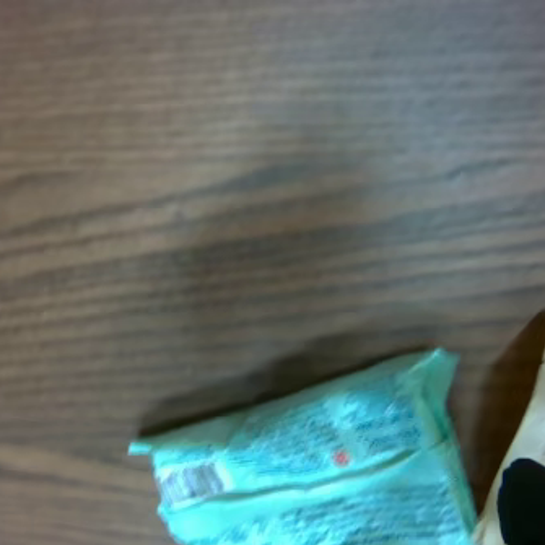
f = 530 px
Input: Would a 4.7 cm advance of the TCP along its approach vector fall short of the green packet near <314, 488>?
Output: Yep.
Input: How far across, left or right, is the green packet near <314, 488> from the jaws (cm)?
Output: right: 2.4
